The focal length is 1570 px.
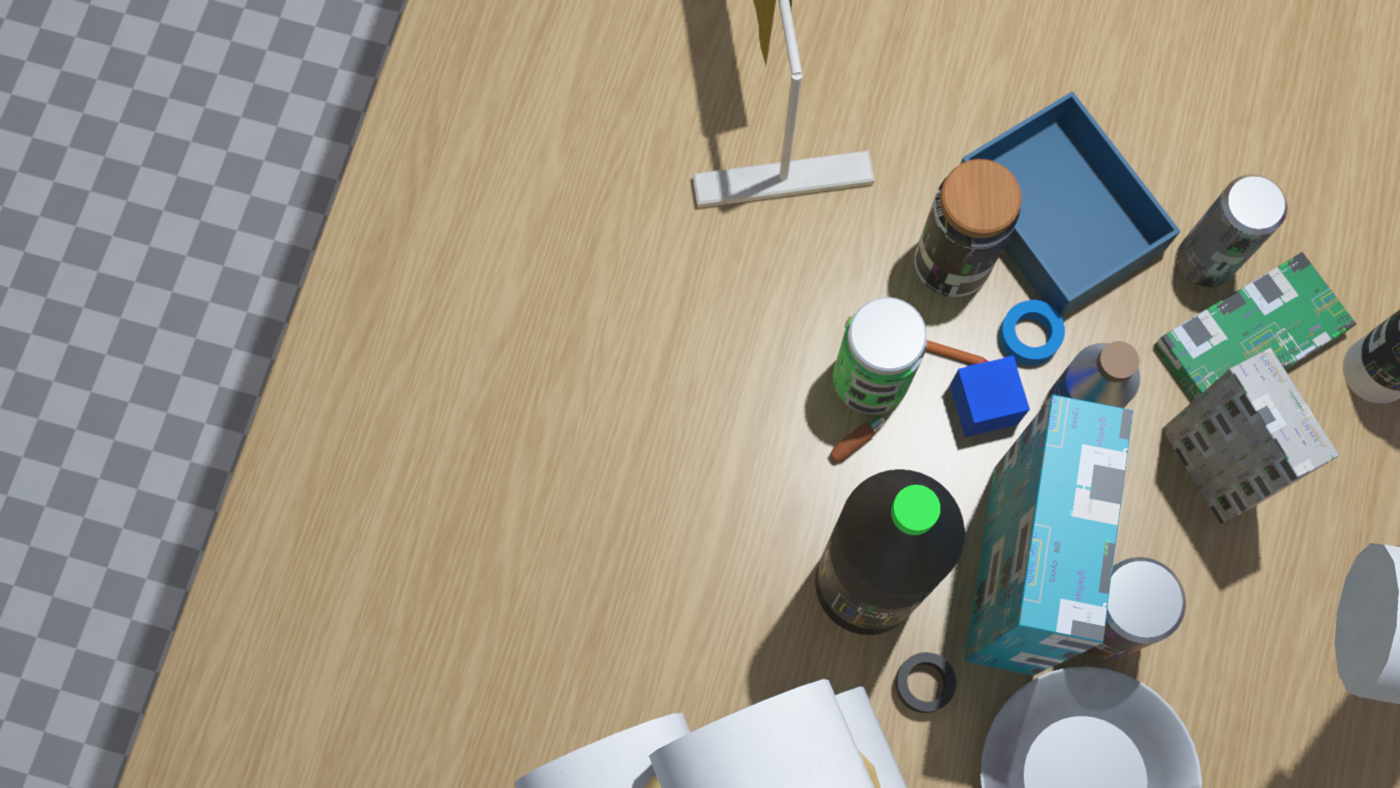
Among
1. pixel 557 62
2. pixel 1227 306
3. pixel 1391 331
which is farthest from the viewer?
pixel 557 62

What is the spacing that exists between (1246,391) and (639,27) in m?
0.641

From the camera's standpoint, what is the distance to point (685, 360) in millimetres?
1374

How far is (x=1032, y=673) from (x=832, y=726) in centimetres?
49.9

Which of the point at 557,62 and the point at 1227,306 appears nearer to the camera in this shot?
the point at 1227,306

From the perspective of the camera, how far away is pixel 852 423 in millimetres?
1359

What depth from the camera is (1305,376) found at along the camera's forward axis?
4.497 ft

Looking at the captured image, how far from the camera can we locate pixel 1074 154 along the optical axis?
142.4cm

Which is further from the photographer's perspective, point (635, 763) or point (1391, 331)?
point (1391, 331)

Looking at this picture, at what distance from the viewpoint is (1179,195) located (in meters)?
1.417

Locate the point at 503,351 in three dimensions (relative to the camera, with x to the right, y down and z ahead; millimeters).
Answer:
(-172, -37, 1376)

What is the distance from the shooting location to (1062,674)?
127.8cm

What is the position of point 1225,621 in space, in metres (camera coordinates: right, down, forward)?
(0.438, 0.190, 1.313)

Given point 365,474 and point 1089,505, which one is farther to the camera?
point 365,474

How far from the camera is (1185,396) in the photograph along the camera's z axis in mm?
1366

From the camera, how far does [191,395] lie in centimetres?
211.4

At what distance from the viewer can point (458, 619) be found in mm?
1312

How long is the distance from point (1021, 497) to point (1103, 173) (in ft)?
1.269

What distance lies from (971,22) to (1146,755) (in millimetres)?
674

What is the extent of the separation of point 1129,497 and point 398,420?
630 millimetres

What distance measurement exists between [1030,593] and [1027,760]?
0.251m

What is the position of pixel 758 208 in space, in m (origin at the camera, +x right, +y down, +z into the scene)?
(0.052, -0.166, 1.413)

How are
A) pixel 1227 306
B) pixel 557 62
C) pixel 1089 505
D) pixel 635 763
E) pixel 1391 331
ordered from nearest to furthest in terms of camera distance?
pixel 635 763 < pixel 1089 505 < pixel 1391 331 < pixel 1227 306 < pixel 557 62
